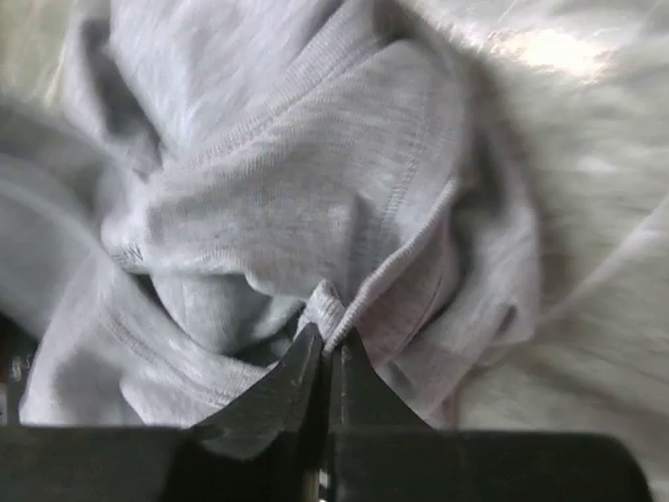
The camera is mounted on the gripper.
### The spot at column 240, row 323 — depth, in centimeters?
14.8 centimeters.

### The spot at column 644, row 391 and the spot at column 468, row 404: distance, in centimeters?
6.0 centimeters.

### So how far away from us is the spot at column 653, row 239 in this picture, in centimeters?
15.4 centimeters.

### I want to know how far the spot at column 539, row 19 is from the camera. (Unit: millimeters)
165 millimeters.

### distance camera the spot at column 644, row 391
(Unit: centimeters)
16.0 centimeters.

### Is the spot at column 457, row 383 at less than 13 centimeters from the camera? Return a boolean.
False

